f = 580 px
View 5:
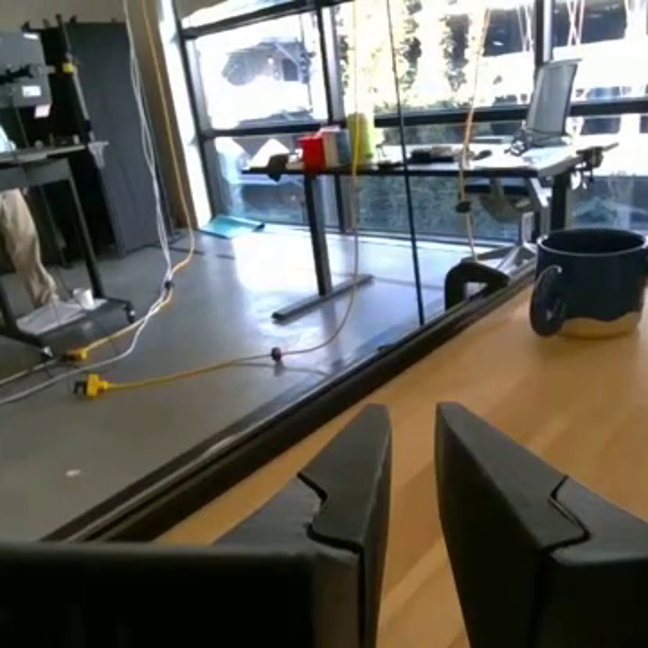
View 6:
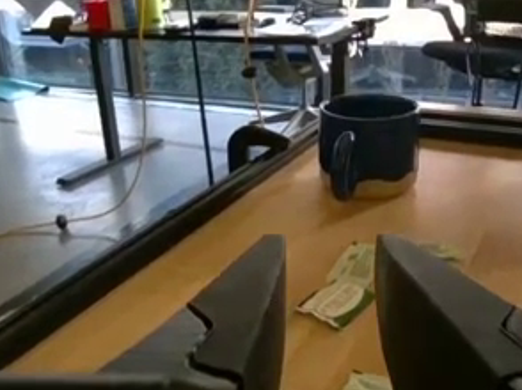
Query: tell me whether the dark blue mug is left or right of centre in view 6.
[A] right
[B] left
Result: [A]
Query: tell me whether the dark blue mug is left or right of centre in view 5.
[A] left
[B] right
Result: [B]
